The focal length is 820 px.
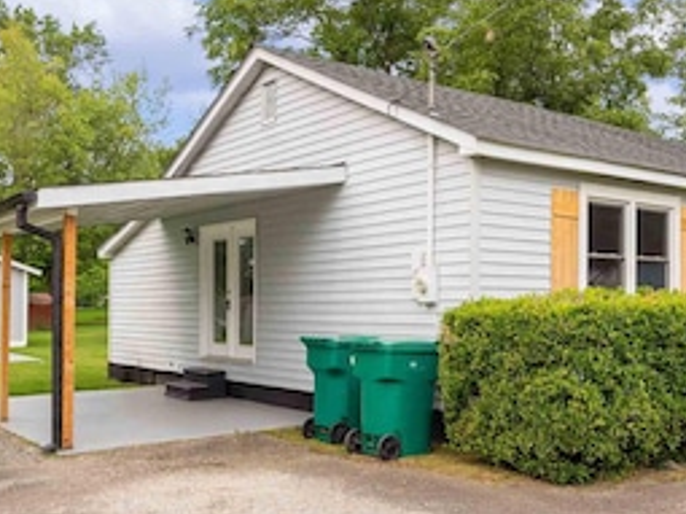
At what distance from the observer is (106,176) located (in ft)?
117

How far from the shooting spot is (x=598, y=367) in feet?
20.3

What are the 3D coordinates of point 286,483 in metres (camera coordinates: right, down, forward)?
(-0.42, 1.82, 6.69)

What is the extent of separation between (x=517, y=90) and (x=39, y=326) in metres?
22.8

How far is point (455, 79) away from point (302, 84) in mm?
14349

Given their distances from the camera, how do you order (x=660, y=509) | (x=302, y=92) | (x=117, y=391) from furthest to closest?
(x=117, y=391) → (x=302, y=92) → (x=660, y=509)

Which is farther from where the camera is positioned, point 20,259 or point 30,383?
point 20,259

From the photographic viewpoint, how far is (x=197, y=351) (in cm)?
1349

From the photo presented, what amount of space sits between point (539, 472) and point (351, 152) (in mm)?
4997

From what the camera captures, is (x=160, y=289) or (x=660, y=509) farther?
(x=160, y=289)

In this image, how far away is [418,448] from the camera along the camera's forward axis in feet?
25.3

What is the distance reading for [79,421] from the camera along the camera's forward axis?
1043 cm

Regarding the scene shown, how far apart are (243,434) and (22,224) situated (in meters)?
3.07

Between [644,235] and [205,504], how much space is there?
20.4 ft

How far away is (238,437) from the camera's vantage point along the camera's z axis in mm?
9017

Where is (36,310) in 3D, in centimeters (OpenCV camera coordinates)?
(-1235, 233, 3697)

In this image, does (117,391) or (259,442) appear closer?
(259,442)

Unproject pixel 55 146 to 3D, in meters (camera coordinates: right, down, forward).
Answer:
(-10.90, -4.24, 35.12)

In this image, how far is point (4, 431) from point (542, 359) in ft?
21.3

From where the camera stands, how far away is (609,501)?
224 inches

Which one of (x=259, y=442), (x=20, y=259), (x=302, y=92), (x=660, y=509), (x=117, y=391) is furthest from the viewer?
(x=20, y=259)

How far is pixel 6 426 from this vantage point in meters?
10.3

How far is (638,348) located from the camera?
6.31 meters
